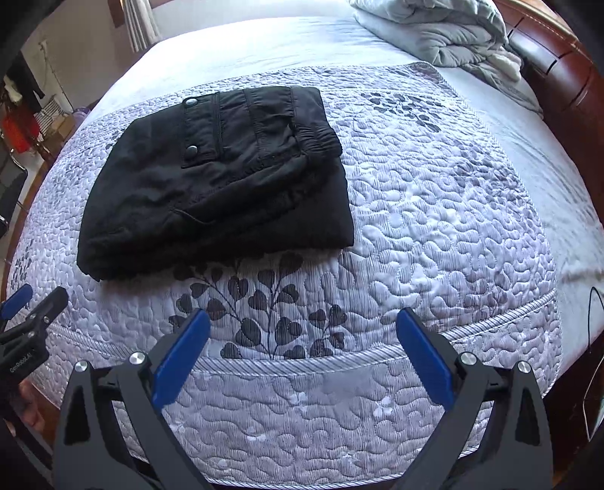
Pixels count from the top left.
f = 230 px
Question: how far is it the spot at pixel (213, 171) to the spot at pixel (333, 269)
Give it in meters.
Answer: 0.157 m

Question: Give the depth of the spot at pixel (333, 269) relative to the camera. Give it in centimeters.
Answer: 23.7 cm

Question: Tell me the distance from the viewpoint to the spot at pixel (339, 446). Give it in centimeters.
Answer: 16.3 cm

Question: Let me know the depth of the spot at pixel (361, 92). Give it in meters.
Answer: 0.395 m

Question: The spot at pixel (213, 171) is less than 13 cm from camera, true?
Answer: No

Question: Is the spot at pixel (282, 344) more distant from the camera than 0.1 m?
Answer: Yes

